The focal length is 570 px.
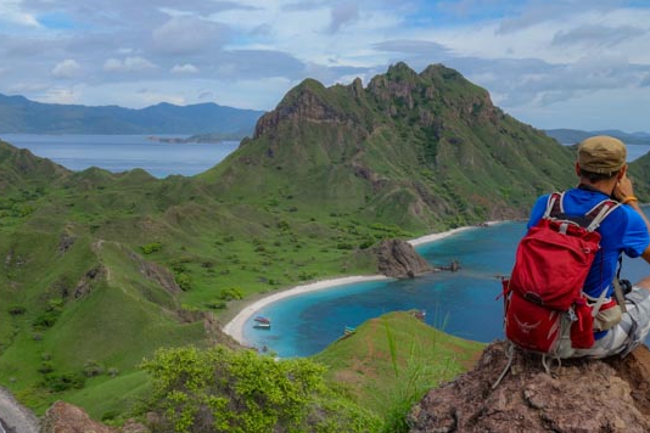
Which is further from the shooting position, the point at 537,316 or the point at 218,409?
the point at 218,409

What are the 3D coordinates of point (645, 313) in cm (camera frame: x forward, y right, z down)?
(630, 334, 102)

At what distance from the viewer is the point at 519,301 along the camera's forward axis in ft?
18.9

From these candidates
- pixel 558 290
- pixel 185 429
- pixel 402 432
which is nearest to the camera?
pixel 558 290

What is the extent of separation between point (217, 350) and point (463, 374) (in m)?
16.9

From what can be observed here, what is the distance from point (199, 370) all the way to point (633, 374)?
17.0 metres

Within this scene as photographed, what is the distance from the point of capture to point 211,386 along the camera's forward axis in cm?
2101

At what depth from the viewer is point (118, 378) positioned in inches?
2288

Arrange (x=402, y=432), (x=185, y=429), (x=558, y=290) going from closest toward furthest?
(x=558, y=290)
(x=402, y=432)
(x=185, y=429)

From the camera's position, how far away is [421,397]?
794 centimetres

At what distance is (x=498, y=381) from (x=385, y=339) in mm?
51534

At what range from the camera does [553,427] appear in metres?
5.57

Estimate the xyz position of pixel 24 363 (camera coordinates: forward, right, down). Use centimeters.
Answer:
(6639, -3628, 1778)

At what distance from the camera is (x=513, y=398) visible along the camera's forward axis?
5.97 m

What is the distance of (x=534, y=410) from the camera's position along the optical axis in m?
5.76

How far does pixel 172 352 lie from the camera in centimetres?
2300

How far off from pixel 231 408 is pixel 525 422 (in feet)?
53.0

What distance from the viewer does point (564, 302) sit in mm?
5528

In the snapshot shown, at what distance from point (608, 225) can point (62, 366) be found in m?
69.8

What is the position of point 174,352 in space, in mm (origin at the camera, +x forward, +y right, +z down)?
(22859, -6143, 5540)

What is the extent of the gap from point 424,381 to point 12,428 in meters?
58.0

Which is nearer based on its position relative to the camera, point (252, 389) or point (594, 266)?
point (594, 266)

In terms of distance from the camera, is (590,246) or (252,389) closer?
(590,246)
